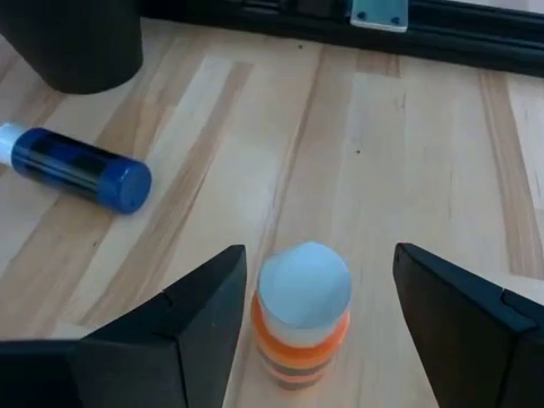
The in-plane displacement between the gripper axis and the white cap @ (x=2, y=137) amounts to 18.9 cm left and 1.3 cm up.
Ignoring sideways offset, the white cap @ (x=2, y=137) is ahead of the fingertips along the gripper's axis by 12.7 cm.
